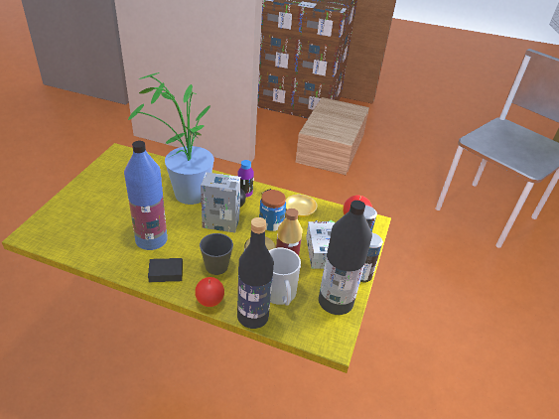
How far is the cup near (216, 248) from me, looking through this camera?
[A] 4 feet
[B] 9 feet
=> A
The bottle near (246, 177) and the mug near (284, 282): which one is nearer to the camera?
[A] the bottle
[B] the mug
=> B
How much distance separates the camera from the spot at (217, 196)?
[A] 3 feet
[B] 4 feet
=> B
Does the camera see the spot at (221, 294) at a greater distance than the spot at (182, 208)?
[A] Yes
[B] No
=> B
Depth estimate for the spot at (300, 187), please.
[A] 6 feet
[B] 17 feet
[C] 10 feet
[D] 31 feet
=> C
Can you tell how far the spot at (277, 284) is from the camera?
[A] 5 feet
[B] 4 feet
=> B
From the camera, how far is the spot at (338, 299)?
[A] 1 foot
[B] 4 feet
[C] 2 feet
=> B
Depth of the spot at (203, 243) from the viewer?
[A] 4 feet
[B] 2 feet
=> A
